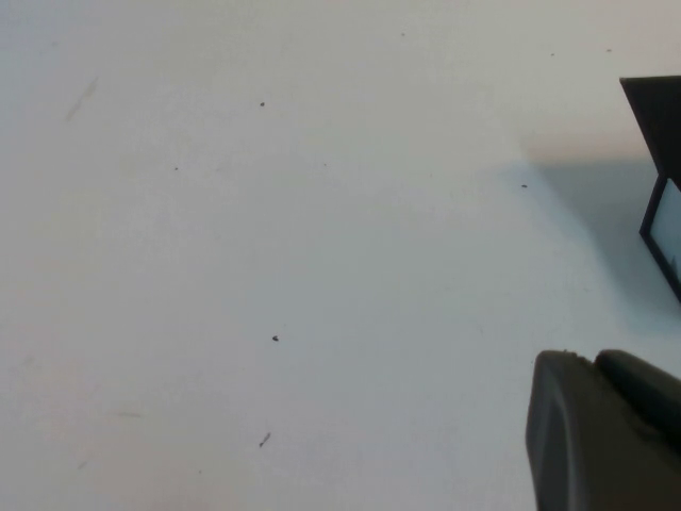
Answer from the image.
the spot at (315,442) or the spot at (130,30) farther away: spot at (130,30)
nearer of the spot at (626,213) and the spot at (167,409): spot at (167,409)
z offset the spot at (25,194) from the spot at (348,323) (centimeters): 10.5
Distance (the spot at (626,213), the spot at (25,194)) (centimeters): 37.0
the spot at (315,442) to the spot at (167,409) straight line (centimeters): 7.2
